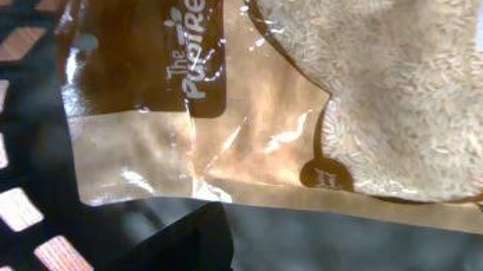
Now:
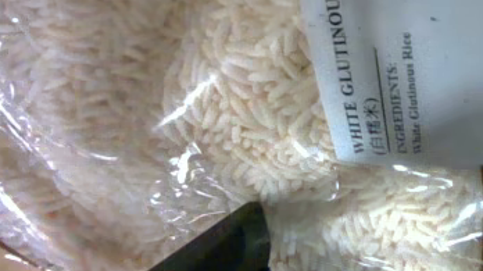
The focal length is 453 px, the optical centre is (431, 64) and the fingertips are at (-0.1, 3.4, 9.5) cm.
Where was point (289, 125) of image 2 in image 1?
[463, 25]
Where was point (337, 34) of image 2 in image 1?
out of view
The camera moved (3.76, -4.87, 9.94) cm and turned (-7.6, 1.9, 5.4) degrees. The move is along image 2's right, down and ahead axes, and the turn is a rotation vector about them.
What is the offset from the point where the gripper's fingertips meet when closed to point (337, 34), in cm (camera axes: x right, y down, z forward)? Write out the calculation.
Same point in image 1: out of view, so can't triangulate
Depth by eye ≈ 8.0 cm
Right of the camera = (x - centre x) * depth / focal length = (337 - 431) * 8.0 / 453 = -1.7 cm
Down from the camera = (y - centre y) * depth / focal length = (34 - 64) * 8.0 / 453 = -0.5 cm
From the fingertips = (right, down, depth) - fingertips = (-1.7, -0.5, 8.0) - (-0.1, 3.4, 9.5) = (-1.6, -3.9, -1.5) cm
Between the fingers? no
